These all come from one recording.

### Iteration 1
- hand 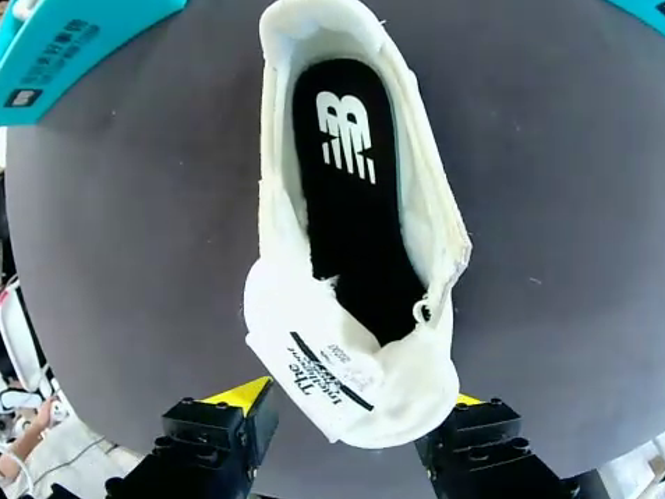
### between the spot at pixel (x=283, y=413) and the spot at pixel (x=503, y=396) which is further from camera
the spot at pixel (x=283, y=413)

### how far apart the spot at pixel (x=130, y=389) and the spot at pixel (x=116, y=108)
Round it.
approx. 38 cm

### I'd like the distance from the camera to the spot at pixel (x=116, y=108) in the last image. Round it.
approx. 23 cm


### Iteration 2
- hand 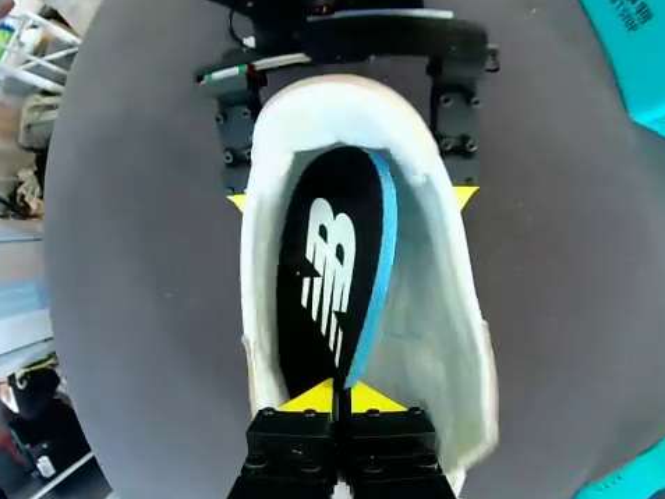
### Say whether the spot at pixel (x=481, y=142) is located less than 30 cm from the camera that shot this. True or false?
true

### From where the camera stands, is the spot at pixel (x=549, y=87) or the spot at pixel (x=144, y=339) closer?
the spot at pixel (x=549, y=87)

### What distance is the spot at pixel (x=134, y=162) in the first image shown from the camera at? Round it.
approx. 24 cm

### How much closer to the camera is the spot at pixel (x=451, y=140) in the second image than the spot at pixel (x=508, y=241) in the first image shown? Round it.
8 cm

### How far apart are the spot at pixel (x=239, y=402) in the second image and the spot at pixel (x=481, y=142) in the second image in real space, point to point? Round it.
approx. 26 cm

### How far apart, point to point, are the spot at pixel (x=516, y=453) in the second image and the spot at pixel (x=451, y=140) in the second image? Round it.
approx. 26 cm

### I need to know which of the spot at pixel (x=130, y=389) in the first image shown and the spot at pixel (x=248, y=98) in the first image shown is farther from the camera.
the spot at pixel (x=130, y=389) in the first image shown

